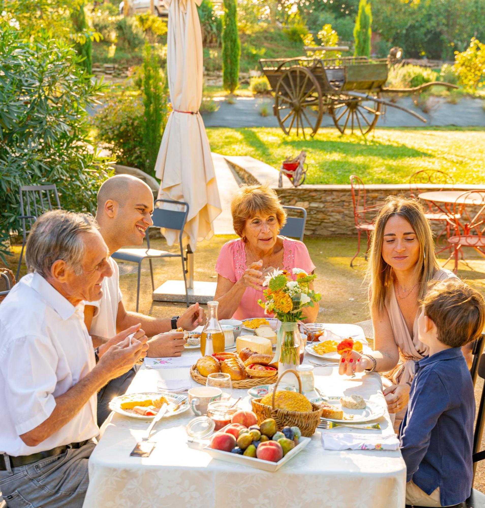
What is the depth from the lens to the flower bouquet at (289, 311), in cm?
200.6
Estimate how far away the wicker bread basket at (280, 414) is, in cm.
159.9
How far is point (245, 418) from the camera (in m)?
1.621
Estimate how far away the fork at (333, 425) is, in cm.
171.8
